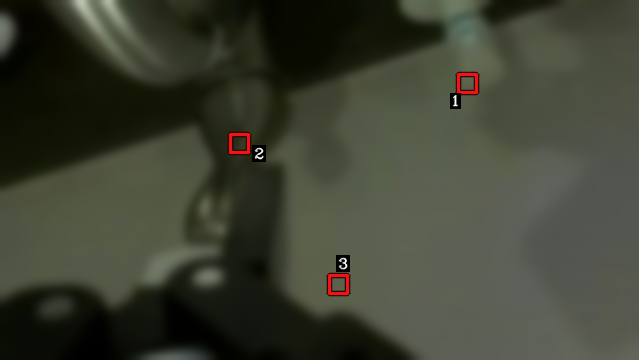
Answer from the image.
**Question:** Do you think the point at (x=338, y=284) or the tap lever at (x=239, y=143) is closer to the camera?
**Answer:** tap lever at (x=239, y=143)

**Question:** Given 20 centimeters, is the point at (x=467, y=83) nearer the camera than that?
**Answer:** No.

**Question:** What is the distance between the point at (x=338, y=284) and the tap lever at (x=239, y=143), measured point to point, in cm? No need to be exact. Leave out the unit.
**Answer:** 13

